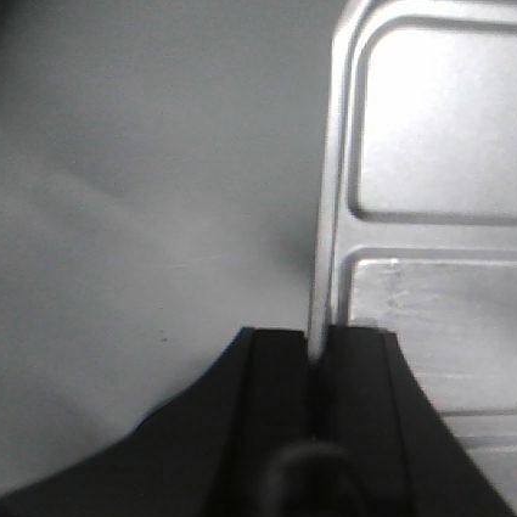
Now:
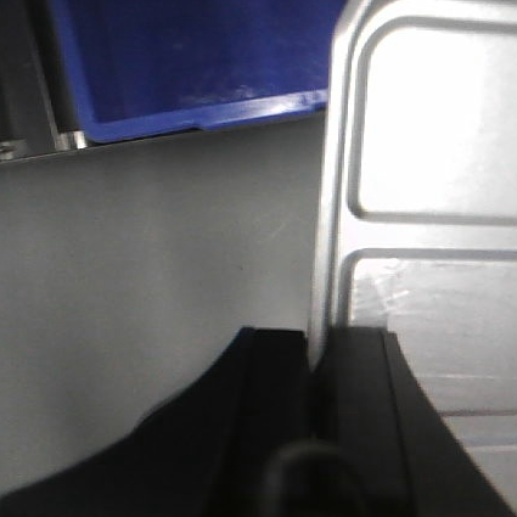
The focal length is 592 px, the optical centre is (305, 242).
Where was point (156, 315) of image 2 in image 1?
[155, 315]
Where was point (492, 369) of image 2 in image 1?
[488, 366]
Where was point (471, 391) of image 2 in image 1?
[467, 388]
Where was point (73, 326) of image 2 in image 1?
[73, 326]
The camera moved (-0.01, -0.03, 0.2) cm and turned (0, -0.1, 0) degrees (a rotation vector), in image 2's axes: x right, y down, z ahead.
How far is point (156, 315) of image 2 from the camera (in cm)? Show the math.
In image 1: (155, 315)
Lens distortion: small
Corrected for the turn = (155, 315) rotated by (0, 0.1, 0) degrees = (156, 315)
Disparity in x = 156 - 156 = 0 px, too small to triangulate
Depth ≈ 95.3 cm
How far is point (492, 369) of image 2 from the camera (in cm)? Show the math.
In image 1: (488, 366)
Lens distortion: small
Corrected for the turn = (488, 366) rotated by (0, 0.1, 0) degrees = (489, 366)
Disparity in x = 489 - 492 = -3 px, too small to triangulate
Depth ≈ 14.4 cm
